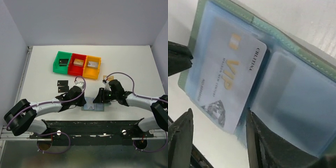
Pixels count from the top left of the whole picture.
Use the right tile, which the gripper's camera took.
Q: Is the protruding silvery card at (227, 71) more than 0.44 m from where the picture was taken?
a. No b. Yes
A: a
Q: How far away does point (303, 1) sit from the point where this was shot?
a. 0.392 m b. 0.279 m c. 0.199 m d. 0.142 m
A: d
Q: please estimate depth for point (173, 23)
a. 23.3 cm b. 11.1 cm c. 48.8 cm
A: a
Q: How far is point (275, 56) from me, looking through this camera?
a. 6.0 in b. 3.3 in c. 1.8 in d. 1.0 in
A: a
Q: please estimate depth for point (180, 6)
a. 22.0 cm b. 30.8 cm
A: a
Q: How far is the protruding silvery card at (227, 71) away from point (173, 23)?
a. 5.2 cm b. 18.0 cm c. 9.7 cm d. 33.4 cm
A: c
